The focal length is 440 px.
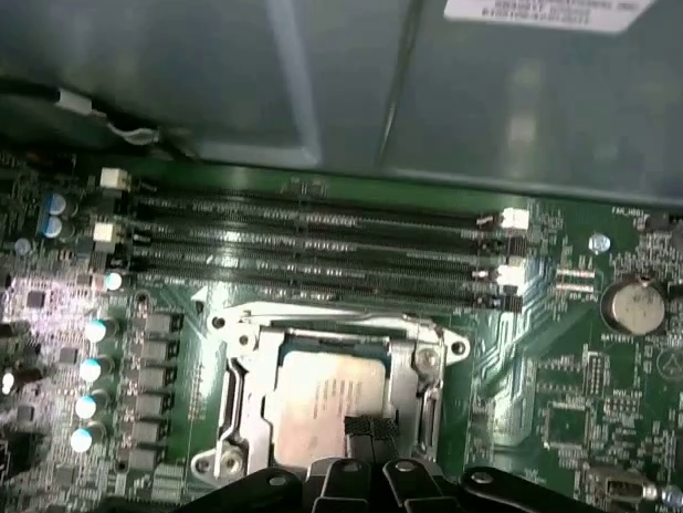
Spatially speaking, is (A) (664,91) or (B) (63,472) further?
(B) (63,472)

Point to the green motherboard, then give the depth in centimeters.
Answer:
[588, 381], 16.8 centimeters

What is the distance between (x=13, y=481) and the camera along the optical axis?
0.169 metres

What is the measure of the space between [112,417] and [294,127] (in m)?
0.132

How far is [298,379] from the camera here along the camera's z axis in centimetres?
16.2

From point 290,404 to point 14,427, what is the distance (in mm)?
111

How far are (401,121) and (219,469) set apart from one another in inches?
5.53

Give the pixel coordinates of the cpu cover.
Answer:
(417, 376)

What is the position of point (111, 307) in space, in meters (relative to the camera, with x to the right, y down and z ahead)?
(-0.092, 0.021, 0.173)

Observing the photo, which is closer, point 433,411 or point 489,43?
point 489,43

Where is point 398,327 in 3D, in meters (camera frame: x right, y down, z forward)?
(0.022, 0.028, 0.168)

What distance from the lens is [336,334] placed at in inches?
6.57

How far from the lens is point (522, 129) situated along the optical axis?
0.118 meters

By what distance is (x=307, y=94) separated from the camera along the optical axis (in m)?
0.112

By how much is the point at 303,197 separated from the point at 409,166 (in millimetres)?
43

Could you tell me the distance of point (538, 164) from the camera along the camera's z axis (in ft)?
0.474

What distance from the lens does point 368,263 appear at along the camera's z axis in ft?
0.561

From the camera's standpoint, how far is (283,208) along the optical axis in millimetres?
174

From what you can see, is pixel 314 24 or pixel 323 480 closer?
pixel 314 24
